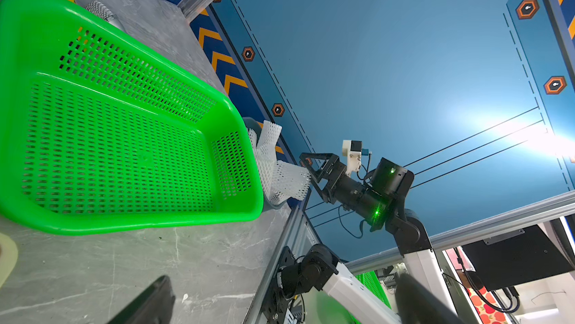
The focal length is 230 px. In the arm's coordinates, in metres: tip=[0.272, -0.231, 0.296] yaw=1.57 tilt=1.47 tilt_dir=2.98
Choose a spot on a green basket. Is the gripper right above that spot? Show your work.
Green basket: at (114, 218)
Going straight down, the gripper lands: below the image
Gap right in the image ≈ -0.024 m
Gap up in the image ≈ 0.100 m
Image right, in the arm's axes = (cos(yaw), sin(yaw)) = (cos(1.57), sin(1.57)) = (0.001, 1.000)
Image up, in the arm's axes = (-sin(yaw), cos(yaw)) = (-1.000, 0.001)
Move = gap right × image right + gap up × image up = -0.024 × (0.001, 1.000) + 0.100 × (-1.000, 0.001) = (-0.100, -0.024) m
New position = tip + move = (0.272, -0.231) + (-0.100, -0.024) = (0.172, -0.255) m
Distance to move = √((-0.100)² + (-0.024)²) = 0.103 m
Lined up (within 0.02 m)? 0.103 ≥ 0.02, so no
